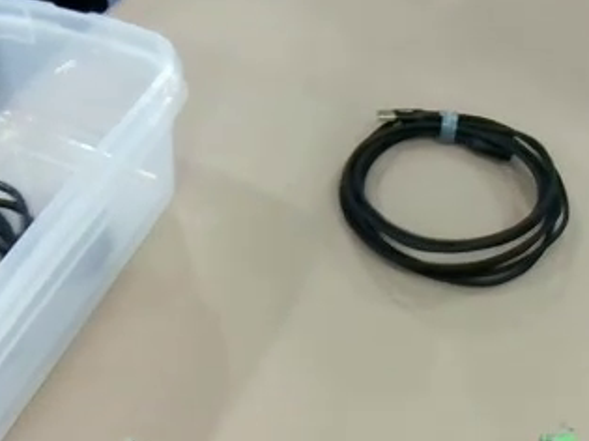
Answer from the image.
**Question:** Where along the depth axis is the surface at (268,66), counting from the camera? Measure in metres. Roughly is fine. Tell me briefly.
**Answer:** 0.54 metres from the camera.

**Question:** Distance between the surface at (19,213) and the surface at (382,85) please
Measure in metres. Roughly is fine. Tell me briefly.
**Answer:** Best guess: 0.29 metres.

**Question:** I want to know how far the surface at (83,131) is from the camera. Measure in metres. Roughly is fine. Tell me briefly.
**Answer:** About 0.47 metres.

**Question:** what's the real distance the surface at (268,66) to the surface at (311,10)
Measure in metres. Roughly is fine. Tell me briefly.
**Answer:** Somewhere around 0.09 metres.

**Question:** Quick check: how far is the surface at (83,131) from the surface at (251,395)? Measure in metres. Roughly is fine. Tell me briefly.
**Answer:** Roughly 0.23 metres in a straight line.

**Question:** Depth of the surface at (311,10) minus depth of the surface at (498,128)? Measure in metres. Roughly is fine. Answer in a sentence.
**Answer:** The surface at (311,10) is farther by 0.12 metres.

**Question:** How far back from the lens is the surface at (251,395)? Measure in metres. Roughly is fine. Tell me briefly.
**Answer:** Maybe 0.37 metres.

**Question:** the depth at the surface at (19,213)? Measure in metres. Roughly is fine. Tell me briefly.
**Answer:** Roughly 0.44 metres from the viewpoint.

